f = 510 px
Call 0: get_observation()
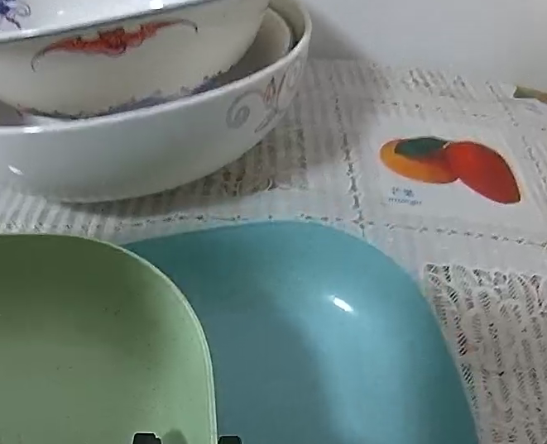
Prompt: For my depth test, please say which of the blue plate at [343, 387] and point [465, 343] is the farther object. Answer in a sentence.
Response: Point [465, 343] sits farther back.

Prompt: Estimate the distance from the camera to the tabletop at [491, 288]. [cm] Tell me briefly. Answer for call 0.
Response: 21.1 cm, roughly.

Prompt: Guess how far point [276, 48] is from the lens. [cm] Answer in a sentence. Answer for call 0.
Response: Its depth is about 23.3 cm.

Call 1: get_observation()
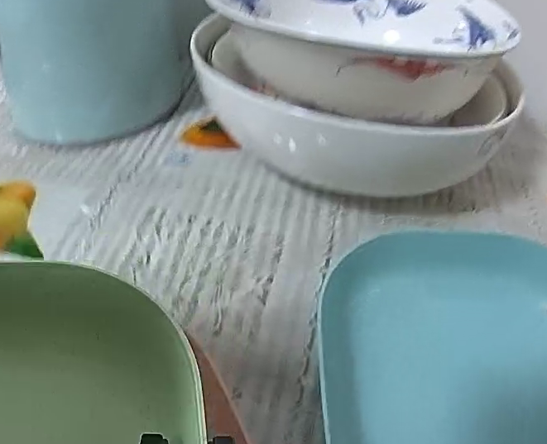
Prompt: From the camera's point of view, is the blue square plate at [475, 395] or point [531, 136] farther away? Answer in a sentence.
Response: It would be point [531, 136].

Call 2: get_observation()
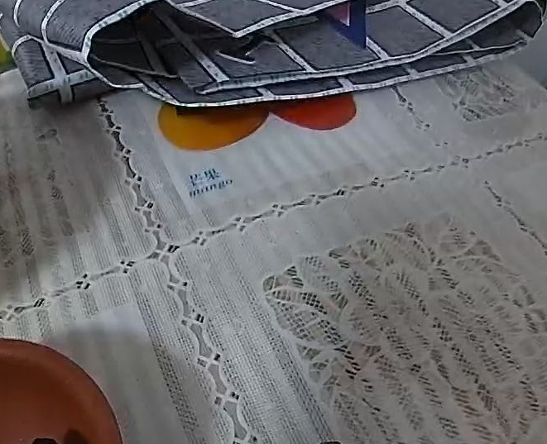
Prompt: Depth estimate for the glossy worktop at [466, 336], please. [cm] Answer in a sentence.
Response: It's about 14.3 cm away.

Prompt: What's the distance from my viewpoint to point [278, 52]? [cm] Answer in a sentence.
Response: I'd estimate 21.0 cm.

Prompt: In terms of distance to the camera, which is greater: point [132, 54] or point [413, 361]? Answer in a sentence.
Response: I'd go with point [132, 54].

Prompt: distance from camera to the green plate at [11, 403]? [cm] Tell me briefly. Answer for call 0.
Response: About 12.5 cm from the camera.

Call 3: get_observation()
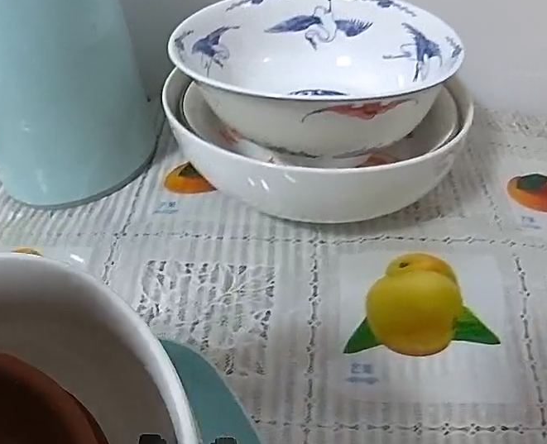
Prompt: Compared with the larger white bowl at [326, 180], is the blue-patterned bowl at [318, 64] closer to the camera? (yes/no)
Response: no

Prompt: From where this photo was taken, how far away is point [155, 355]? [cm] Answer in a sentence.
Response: I'd say 9.7 cm.

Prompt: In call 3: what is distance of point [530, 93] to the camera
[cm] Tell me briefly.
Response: Somewhere near 42.7 cm.

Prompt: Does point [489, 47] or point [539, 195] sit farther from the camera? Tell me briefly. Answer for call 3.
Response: Point [489, 47], I'd say.

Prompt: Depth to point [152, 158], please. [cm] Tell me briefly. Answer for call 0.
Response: Around 18.9 cm.

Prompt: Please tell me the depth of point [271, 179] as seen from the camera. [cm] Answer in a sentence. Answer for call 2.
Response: I'd say 18.6 cm.

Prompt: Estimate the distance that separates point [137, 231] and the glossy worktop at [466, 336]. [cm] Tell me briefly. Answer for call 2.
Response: Around 11.1 cm.

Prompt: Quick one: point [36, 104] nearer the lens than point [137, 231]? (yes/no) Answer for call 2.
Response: no

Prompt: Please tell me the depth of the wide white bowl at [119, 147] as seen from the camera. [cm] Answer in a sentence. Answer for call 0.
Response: It's roughly 17.8 cm from the lens.

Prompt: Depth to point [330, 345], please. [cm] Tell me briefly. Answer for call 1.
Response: Roughly 18.8 cm.

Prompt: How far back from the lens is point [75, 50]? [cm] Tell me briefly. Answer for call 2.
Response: Approximately 15.3 cm.

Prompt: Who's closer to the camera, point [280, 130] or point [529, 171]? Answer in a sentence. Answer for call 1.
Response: The closer one is point [280, 130].

